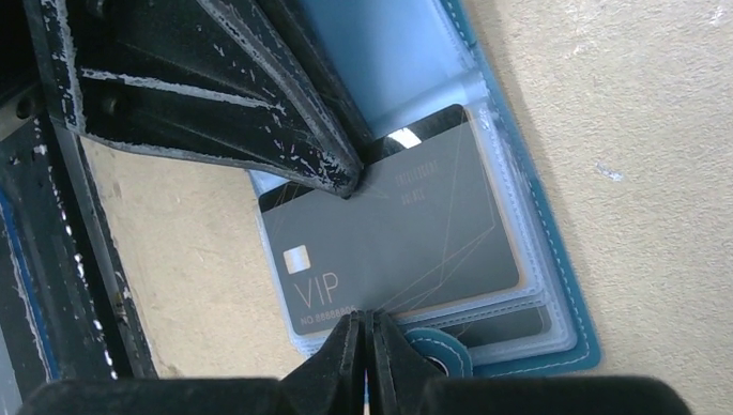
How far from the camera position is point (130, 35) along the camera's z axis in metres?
0.12

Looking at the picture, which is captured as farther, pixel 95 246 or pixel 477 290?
pixel 95 246

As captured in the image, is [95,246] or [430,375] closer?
[430,375]

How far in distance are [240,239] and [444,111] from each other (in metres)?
0.11

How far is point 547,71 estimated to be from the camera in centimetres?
13.6

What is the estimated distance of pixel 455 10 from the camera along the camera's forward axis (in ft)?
0.48

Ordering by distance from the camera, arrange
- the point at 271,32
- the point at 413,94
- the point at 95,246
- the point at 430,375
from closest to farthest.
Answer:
the point at 430,375, the point at 271,32, the point at 413,94, the point at 95,246

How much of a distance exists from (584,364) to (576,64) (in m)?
0.09

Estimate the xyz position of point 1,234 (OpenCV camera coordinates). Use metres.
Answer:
(-0.244, 0.018, 0.310)

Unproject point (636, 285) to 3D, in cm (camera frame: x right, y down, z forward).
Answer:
(7.6, 2.2, 12.9)

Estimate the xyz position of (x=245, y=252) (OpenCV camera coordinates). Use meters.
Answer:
(-0.054, 0.020, 0.206)

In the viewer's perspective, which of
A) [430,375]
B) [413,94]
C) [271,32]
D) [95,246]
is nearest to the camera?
[430,375]

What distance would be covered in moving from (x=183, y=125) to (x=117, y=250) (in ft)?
0.50

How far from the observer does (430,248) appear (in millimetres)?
141

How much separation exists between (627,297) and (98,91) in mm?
159

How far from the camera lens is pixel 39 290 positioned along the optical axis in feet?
0.97

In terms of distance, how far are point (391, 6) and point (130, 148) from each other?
89 millimetres

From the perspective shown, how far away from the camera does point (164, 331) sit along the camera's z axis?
24.3 centimetres

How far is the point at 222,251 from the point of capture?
214 millimetres

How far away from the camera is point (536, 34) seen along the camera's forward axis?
13.7 centimetres

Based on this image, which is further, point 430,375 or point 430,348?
point 430,348

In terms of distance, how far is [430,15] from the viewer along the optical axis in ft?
0.47

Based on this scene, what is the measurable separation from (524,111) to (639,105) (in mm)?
31
